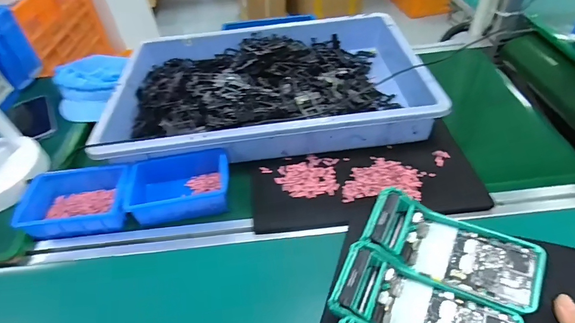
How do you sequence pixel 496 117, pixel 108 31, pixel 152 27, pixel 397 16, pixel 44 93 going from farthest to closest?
pixel 397 16 > pixel 152 27 > pixel 108 31 > pixel 496 117 > pixel 44 93

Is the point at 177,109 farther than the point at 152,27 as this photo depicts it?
No

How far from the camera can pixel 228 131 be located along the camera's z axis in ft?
1.728

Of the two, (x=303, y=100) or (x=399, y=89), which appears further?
(x=399, y=89)

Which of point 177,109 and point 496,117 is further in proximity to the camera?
point 496,117

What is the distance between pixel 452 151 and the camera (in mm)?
554

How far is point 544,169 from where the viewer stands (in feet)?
2.791

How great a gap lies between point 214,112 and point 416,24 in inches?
86.66

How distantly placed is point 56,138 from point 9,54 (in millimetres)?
224

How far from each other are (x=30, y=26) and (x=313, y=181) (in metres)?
0.974

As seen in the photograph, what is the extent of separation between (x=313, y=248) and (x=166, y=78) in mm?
461

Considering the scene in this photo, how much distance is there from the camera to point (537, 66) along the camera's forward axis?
0.735 metres

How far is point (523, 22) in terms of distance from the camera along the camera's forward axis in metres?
0.732

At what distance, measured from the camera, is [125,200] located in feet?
1.576

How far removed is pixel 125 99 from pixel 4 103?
271 mm

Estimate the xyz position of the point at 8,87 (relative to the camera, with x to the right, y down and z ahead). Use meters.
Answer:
(-0.550, -0.145, 0.685)

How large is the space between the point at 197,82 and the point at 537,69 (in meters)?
0.692

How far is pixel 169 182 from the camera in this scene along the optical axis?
0.568 meters

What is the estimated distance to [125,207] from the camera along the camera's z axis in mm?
478

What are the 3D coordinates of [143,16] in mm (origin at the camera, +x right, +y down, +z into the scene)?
(-691, -698, 1675)

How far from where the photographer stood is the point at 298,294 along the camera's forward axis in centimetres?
75.0

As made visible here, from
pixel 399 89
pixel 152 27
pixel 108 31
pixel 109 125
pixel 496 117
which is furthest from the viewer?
pixel 152 27

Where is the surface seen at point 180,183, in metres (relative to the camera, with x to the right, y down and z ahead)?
(-0.177, 0.036, 0.577)
